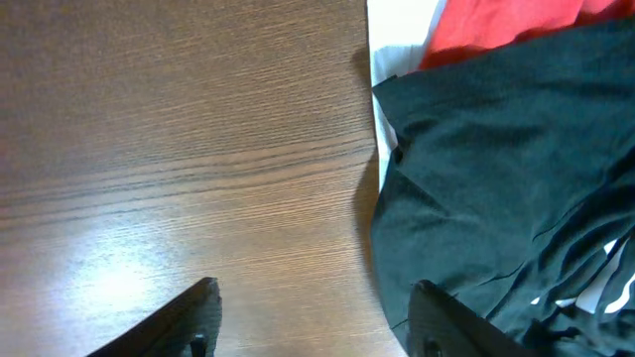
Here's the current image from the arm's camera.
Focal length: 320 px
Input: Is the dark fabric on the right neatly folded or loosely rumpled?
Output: Loosely rumpled.
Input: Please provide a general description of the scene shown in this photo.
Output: A wooden surface with visible grain fills the left side of the view, with a bright reflection towards the lower left. Dark, red and white materials lie along the right side. Two dark gripper tips are visible at the bottom edge.
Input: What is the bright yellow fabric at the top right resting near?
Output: That fabric is red, not yellow.
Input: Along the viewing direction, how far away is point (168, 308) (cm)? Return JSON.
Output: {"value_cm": 7.1}
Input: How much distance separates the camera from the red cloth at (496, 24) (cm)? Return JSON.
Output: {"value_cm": 18.4}
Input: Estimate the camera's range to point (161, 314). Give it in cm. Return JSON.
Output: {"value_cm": 6.9}
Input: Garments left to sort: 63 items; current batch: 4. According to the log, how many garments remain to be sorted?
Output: 63 items.
